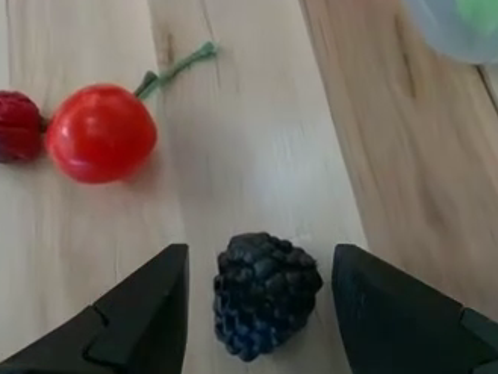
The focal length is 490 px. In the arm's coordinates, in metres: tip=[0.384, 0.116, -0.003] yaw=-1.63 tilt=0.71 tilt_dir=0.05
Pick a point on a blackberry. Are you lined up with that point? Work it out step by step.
Blackberry: at (268, 283)
Spot straight below the gripper: (271, 269)
Error right in the picture ~ -0.001 m
Error up in the picture ~ -0.005 m
Picture right, in the arm's axes = (cos(yaw), sin(yaw)) = (cos(-1.63), sin(-1.63)) = (-0.059, -0.998)
Picture up, in the arm's axes = (-sin(yaw), cos(yaw)) = (0.998, -0.059)
Move = error right * picture right + error up * picture up = -0.001 * (-0.059, -0.998) + (-0.005) * (0.998, -0.059) = (-0.005, 0.001) m
Target = tip + move = (0.384, 0.116) + (-0.005, 0.001) = (0.379, 0.117) m
Length of the move = sqrt((-0.005)**2 + 0.001**2) = 0.005 m
Lined up (within 0.02 m)? 0.005 < 0.02, so yes
